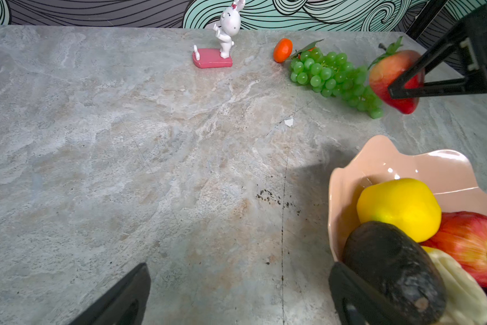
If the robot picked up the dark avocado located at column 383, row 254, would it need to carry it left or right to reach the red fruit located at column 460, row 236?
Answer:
right
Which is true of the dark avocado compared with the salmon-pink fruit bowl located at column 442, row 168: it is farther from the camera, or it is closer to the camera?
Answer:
closer
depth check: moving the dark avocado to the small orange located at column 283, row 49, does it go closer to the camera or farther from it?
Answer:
farther
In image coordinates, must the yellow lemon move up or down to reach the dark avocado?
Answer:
down
